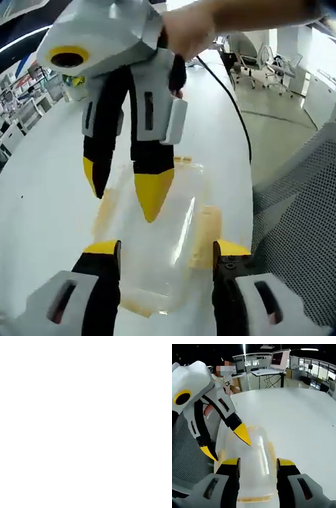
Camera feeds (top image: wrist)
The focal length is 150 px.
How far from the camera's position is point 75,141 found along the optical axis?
1.272ft

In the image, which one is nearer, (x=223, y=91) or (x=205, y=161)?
(x=205, y=161)

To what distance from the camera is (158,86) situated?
0.268 feet

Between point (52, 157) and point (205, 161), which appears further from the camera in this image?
point (52, 157)

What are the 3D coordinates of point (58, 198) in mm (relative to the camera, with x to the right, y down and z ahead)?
(-250, 67, 265)

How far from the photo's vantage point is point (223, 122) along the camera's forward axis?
0.326 m

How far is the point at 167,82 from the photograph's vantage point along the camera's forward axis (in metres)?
0.080

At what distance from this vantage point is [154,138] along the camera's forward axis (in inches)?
3.61

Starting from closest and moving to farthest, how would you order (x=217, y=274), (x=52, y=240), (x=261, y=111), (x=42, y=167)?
(x=217, y=274)
(x=52, y=240)
(x=42, y=167)
(x=261, y=111)

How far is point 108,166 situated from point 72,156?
0.930ft

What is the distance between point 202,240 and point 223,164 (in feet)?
0.452

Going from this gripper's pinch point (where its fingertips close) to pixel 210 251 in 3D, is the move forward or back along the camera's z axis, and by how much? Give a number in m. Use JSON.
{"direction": "forward", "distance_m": 0.046}

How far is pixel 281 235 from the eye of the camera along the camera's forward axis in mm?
144

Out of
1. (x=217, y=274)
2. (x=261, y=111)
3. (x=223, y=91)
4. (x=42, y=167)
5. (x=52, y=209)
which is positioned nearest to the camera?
(x=217, y=274)

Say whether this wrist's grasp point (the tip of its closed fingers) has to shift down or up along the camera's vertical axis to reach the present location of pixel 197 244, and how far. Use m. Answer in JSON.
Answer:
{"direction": "down", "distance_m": 0.048}

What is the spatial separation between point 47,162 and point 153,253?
437 mm

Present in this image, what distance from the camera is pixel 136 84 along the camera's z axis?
86 millimetres

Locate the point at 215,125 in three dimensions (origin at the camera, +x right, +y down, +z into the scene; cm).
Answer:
(11.0, -9.8, 32.1)

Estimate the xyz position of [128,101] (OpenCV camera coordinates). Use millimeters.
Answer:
(-136, -233, 473)

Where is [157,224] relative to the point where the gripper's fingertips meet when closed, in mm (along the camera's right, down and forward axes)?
(-13, 29, 83)

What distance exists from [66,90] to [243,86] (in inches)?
113.72

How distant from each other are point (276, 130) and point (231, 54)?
1565mm

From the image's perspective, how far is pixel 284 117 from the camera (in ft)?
5.249

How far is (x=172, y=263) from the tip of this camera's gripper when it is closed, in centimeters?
8.5

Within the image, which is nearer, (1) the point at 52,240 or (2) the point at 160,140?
(2) the point at 160,140

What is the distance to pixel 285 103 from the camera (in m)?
1.852
